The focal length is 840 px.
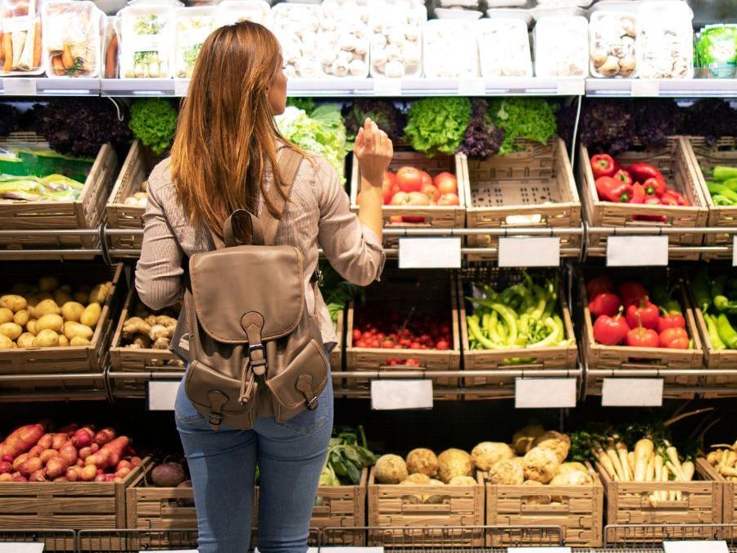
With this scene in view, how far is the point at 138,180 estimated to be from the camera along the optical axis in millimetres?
3542

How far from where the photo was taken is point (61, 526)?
3.19 metres

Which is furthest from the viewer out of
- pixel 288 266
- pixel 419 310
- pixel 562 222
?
pixel 419 310

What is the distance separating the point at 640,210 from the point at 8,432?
9.20 ft

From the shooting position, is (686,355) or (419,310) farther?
(419,310)

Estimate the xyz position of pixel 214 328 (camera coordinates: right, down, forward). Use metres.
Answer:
(-0.35, 0.12, 1.96)

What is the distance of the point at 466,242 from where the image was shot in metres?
3.25

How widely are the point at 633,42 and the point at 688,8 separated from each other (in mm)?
287

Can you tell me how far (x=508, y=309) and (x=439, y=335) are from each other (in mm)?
310

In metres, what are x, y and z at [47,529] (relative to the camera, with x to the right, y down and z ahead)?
(-1.18, 0.93, 3.18)

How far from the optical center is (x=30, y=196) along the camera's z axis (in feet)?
10.7

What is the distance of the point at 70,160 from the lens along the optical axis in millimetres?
3588

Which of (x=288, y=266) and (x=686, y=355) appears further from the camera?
(x=686, y=355)

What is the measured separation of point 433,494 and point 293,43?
182 centimetres

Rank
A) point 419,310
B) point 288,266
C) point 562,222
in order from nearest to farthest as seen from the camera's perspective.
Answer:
point 288,266, point 562,222, point 419,310

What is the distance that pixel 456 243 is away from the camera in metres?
3.15

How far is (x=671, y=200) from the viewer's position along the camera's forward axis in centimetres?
333

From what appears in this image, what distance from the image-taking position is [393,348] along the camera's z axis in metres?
3.29

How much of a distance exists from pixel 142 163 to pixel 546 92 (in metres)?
1.70

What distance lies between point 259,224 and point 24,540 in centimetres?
194

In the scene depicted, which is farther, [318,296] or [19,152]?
[19,152]

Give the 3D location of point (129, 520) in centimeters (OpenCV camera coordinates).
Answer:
(-89, 91, 319)

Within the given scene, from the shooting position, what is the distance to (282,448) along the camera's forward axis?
2131mm
